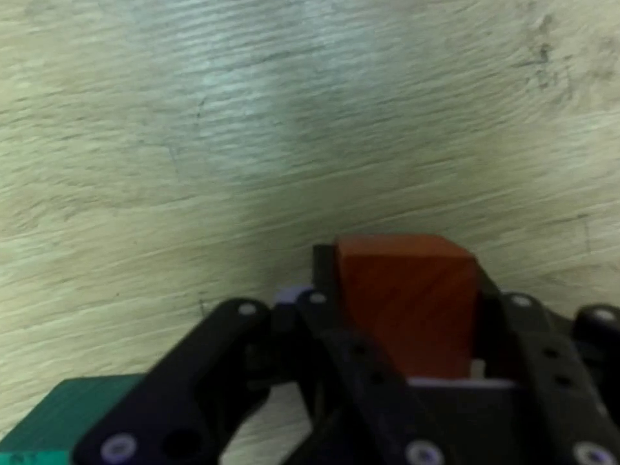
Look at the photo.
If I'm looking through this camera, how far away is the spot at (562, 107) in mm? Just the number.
183
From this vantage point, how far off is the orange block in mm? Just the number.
140
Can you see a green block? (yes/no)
Yes
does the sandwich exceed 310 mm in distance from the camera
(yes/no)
Can't see any sandwich
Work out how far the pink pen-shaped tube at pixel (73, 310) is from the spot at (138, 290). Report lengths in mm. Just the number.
No pink pen-shaped tube in view
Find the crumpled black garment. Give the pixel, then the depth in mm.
Not visible
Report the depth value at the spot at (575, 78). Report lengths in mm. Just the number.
181
